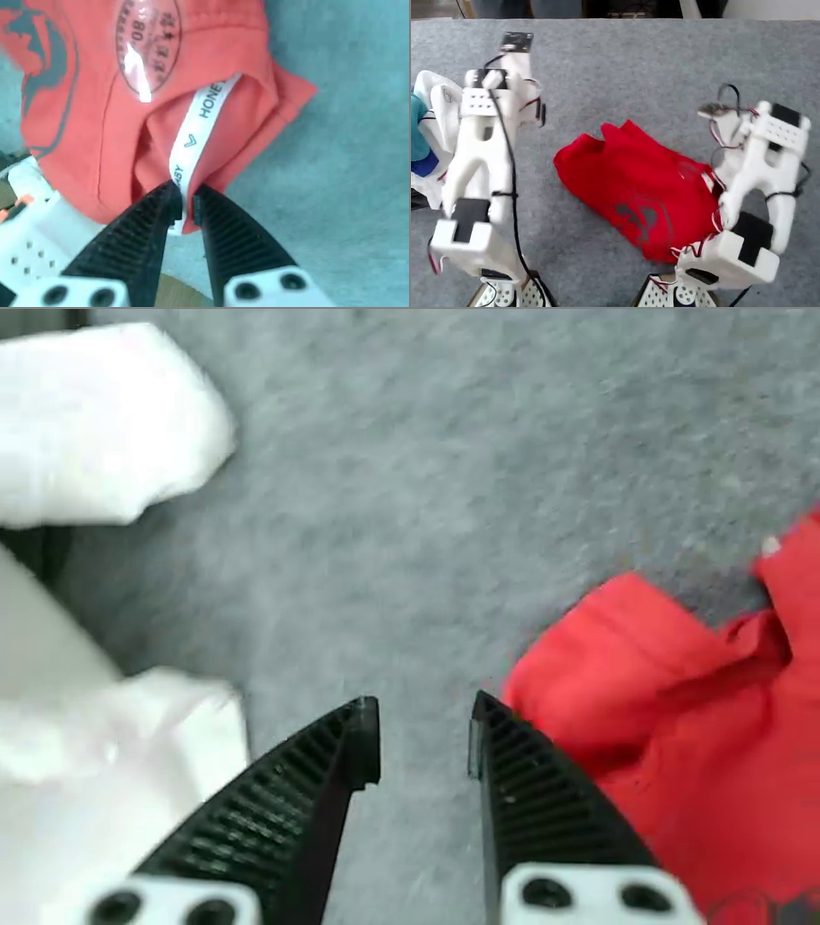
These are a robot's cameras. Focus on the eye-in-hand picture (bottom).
Prompt: dist the spot at pixel (430, 761) to the spot at pixel (484, 406)? I need it in m. Reply in plain English.
Response: The distance from the spot at pixel (430, 761) to the spot at pixel (484, 406) is 0.127 metres.

Prompt: Estimate how far from the lens the spot at pixel (293, 404) is. I need it in m. Reply in plain English.
Response: The range from the camera to the spot at pixel (293, 404) is 0.195 metres.

Prompt: the spot at pixel (415, 867) further than 0.4 metres from cam
Response: no

